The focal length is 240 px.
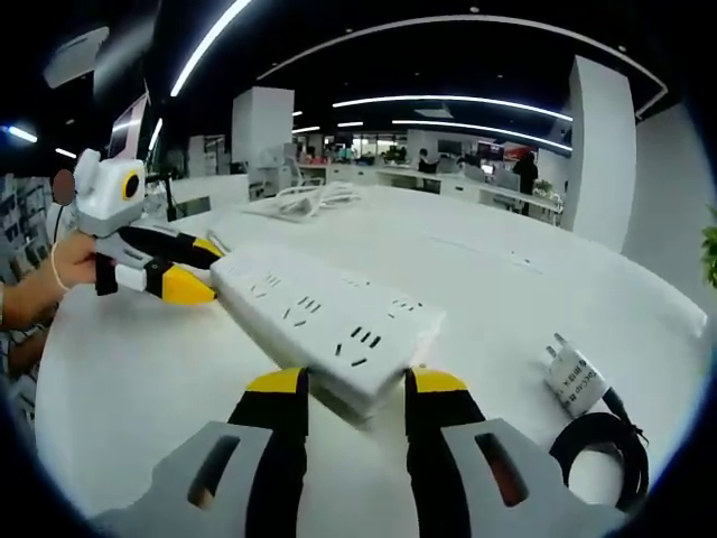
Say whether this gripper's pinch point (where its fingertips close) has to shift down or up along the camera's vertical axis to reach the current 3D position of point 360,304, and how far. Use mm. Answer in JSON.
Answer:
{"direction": "up", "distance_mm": 32}

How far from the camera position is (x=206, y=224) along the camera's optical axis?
1.463 ft

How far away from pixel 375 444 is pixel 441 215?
1.780 feet

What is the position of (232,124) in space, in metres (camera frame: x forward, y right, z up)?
(4.004, -2.754, 3.210)

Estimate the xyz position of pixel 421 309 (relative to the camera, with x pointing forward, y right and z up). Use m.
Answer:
(0.152, 0.043, -0.027)

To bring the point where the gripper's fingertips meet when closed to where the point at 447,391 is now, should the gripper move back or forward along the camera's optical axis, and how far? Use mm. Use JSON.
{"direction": "back", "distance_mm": 42}

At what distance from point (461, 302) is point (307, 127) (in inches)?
231.61

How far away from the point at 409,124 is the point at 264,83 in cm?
336.7

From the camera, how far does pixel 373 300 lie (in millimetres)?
164

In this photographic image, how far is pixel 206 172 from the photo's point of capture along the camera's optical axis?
450.3cm

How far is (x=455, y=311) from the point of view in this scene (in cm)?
19.9

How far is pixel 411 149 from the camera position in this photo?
4716 millimetres

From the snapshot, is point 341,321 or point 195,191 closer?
point 341,321

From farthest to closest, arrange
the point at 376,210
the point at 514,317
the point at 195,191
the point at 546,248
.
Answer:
the point at 195,191, the point at 376,210, the point at 546,248, the point at 514,317

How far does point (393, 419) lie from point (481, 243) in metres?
0.350

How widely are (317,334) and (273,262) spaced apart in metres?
0.100

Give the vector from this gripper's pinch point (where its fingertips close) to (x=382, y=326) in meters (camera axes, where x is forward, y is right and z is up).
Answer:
(0.015, 0.004, 0.020)

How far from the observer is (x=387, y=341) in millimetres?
132

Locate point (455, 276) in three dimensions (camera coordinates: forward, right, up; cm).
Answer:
(26.0, 11.5, -0.7)

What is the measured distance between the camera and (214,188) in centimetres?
174.7

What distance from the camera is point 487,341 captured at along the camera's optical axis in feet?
0.528

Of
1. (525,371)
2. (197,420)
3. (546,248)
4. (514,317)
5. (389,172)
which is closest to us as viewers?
(197,420)

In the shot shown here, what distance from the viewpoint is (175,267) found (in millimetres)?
164

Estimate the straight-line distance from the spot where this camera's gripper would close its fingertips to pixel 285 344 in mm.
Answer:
58

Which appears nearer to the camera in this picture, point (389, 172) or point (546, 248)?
point (546, 248)

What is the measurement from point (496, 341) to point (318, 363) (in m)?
0.139

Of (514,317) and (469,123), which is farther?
(469,123)
